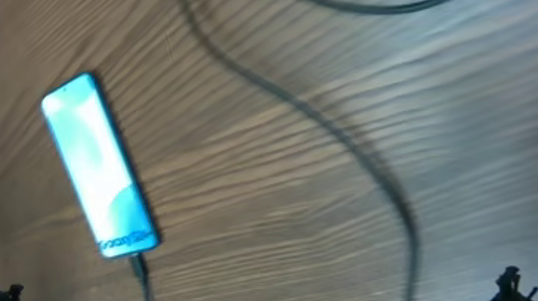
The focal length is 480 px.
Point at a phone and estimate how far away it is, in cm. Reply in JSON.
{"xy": [98, 163], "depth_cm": 41.1}
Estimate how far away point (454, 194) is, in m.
0.280
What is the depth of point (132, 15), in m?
0.367
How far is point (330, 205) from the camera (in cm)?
32.1
